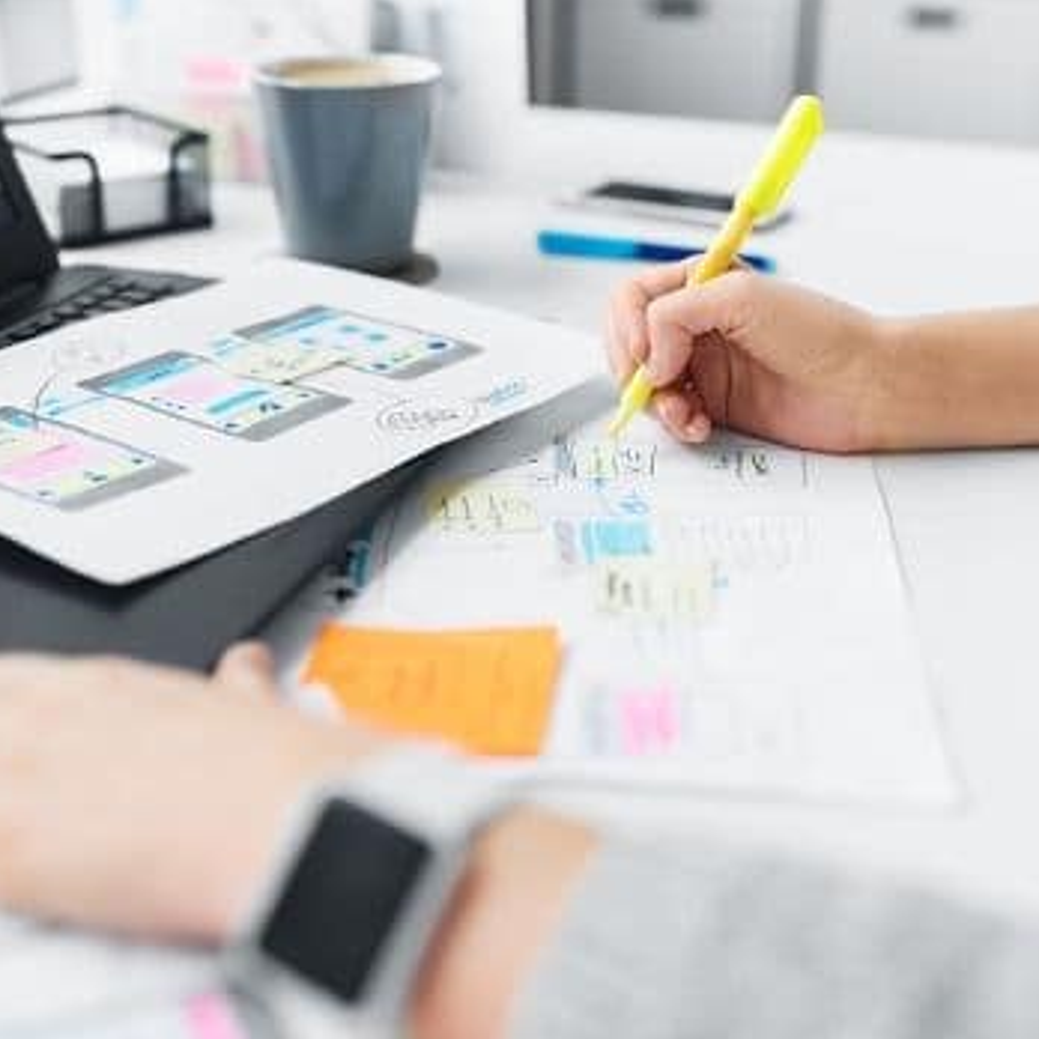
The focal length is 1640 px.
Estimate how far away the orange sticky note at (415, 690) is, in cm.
51.6
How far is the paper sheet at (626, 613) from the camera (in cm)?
57.0
